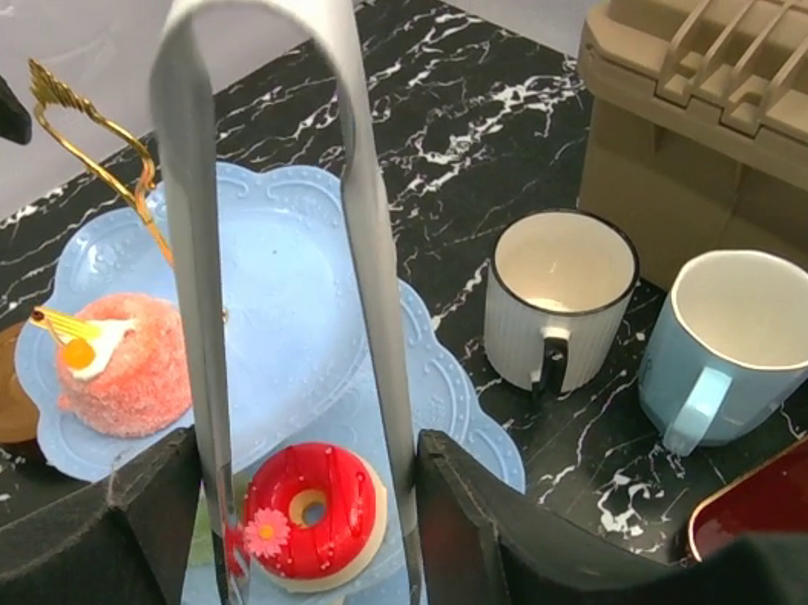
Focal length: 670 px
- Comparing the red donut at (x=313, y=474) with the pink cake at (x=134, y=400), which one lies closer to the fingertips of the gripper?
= pink cake
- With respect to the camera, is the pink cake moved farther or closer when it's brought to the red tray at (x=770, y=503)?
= farther
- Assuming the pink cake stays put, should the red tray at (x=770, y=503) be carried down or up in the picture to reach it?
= up
